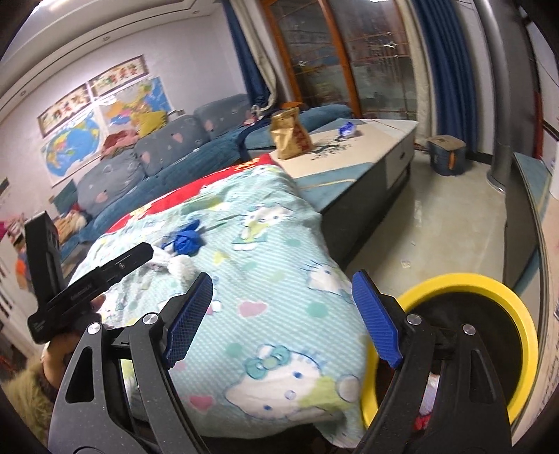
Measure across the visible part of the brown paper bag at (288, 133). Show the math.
True span ≈ 17.5 cm
Opposite edges: (272, 139), (304, 128)
Span in pixels = sqrt((304 - 272)^2 + (139 - 128)^2) = 34 px
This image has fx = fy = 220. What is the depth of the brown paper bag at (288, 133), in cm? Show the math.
Depth = focal length * true span / span in pixels = 220 * 17.5 / 34 = 113.2 cm
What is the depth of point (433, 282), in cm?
24.2
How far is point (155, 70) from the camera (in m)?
2.136
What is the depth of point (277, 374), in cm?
16.7
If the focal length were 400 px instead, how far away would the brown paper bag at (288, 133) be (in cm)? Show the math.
Depth = focal length * true span / span in pixels = 400 * 17.5 / 34 = 205.9 cm
